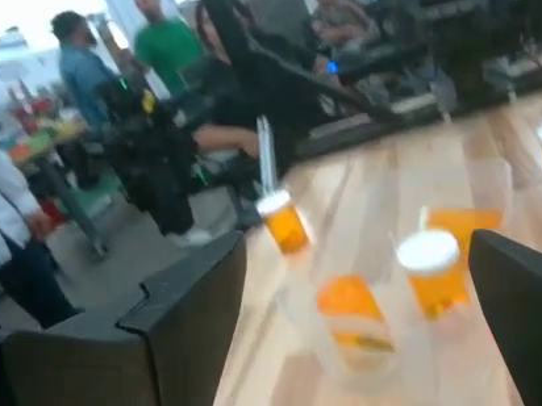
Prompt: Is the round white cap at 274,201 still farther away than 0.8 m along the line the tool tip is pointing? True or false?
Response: False

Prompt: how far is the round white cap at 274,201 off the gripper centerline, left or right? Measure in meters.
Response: Left 0.067 m

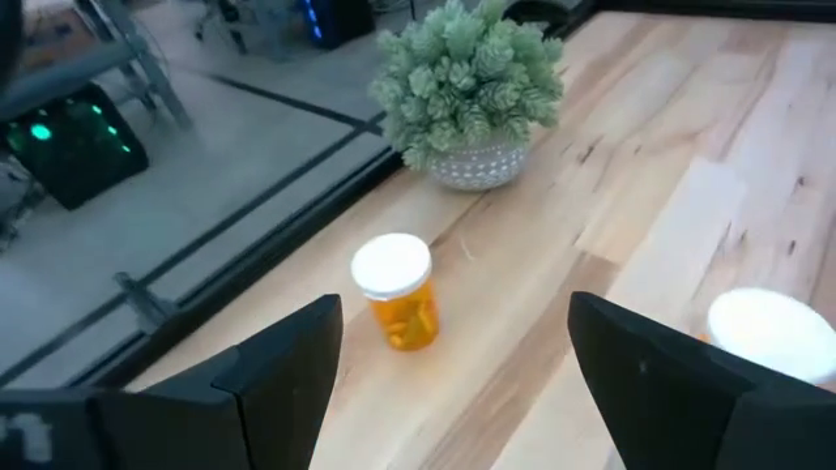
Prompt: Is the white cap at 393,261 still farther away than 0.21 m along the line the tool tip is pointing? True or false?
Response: False

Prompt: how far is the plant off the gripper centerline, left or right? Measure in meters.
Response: Right 0.021 m

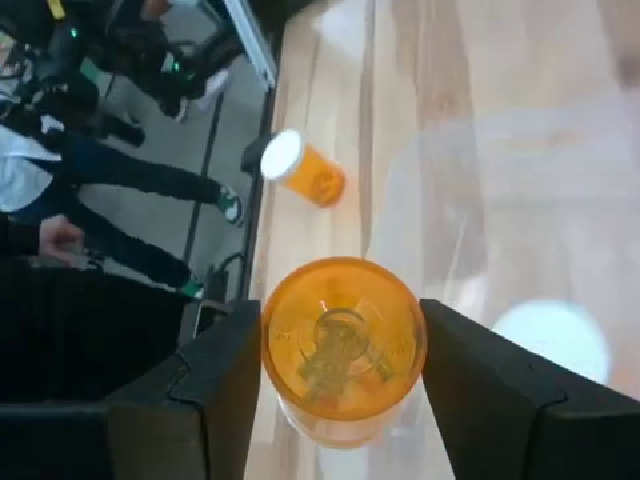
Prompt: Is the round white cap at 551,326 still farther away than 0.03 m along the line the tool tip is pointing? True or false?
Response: True

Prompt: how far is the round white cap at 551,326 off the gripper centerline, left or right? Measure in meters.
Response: Right 0.088 m

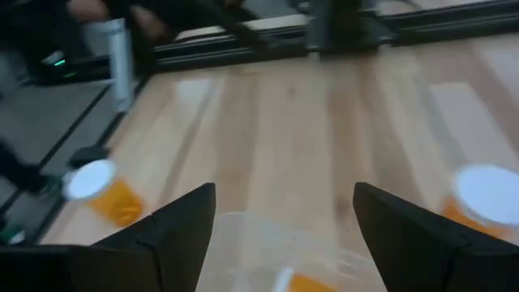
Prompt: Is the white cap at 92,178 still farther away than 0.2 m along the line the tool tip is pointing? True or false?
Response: False

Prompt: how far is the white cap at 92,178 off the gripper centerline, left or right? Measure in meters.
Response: Left 0.169 m

